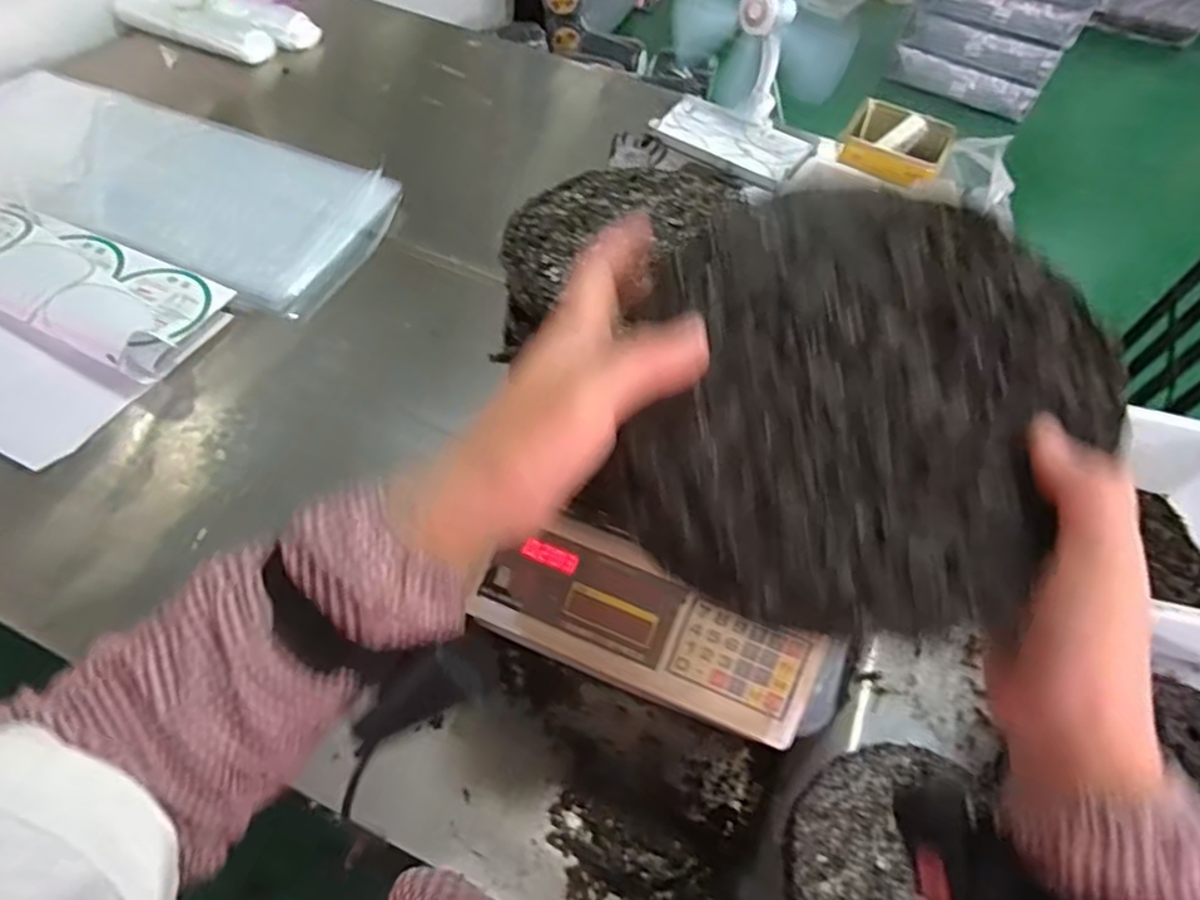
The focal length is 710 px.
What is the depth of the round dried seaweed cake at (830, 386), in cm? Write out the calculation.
Opposite edges: (617, 437), (1121, 437)
Real size ~ 21.4 cm
Size in the image = 1121 - 617 = 504 px
Distance = focal length * real size / size in the image = 710 * 21.4 / 504 = 30.1 cm
